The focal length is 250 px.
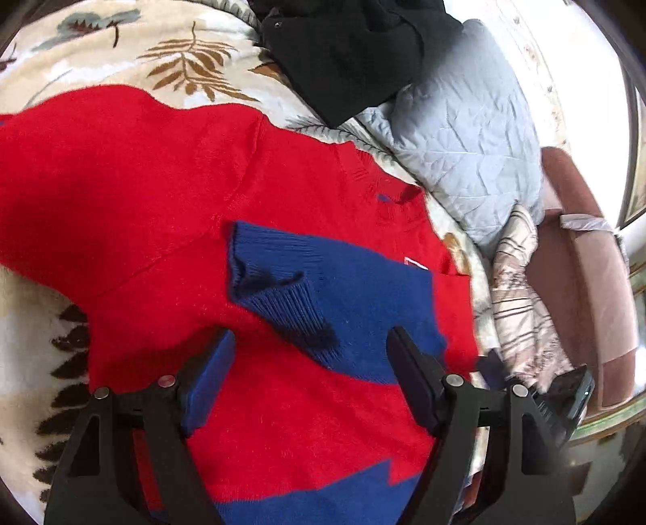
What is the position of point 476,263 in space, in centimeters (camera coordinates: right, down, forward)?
(37.1, -0.1, 47.0)

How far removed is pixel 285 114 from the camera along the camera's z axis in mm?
225

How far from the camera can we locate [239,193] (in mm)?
138

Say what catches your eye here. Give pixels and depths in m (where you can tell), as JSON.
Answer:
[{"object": "pink-brown chair", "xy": [581, 258]}, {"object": "leaf-patterned blanket", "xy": [120, 48]}, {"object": "ribbed cuff", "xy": [290, 299], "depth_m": 0.127}, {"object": "black garment", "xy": [351, 52], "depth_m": 0.218}, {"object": "pale blue quilted garment", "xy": [464, 133], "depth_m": 0.311}]

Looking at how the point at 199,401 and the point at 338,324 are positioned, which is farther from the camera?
the point at 338,324

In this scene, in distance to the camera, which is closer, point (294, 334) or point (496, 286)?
point (294, 334)

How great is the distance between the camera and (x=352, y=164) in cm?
23.1

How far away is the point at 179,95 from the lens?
14.6 centimetres

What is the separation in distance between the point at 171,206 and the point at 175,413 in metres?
0.10

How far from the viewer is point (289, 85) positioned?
0.26 meters

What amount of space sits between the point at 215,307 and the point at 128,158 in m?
0.09

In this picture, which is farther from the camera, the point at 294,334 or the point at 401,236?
the point at 401,236

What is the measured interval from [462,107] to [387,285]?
33.1 centimetres

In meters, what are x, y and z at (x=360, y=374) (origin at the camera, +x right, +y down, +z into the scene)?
(0.032, 0.073, 0.151)

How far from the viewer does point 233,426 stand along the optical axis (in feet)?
0.31

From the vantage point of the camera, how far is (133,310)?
9.0 centimetres

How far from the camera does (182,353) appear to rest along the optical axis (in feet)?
0.32

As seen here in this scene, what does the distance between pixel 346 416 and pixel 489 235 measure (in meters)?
0.58
